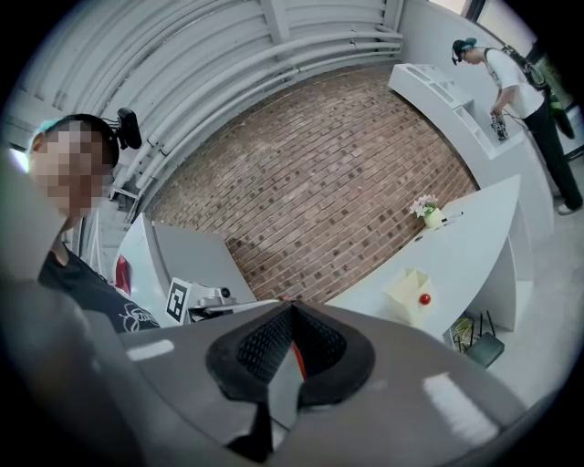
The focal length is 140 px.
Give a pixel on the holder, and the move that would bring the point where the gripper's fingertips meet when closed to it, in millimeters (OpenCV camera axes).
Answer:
[410, 293], offset (341, 119, 198)

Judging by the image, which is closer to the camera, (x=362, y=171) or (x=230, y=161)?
(x=362, y=171)

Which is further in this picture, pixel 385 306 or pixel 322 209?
pixel 322 209

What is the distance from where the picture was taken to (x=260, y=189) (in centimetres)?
93.9

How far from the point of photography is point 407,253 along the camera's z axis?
63.2cm

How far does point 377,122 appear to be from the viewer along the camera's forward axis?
84.3 cm

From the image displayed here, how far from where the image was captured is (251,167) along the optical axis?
968 millimetres

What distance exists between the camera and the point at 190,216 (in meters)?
1.026

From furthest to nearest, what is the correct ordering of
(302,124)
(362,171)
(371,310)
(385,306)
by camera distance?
(302,124) → (362,171) → (371,310) → (385,306)

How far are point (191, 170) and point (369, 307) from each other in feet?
5.526

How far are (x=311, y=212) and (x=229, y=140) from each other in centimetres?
99.7

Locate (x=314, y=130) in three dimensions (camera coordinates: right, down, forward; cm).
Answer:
(16.6, -78.7, 91.7)

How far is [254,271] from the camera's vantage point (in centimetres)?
89.3

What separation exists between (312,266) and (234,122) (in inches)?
57.54

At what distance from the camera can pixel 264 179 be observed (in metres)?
0.941

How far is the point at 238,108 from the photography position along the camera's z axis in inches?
41.31

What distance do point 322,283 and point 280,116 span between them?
4.463ft

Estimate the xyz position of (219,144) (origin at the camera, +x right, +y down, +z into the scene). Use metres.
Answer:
(-0.672, -0.811, 1.053)
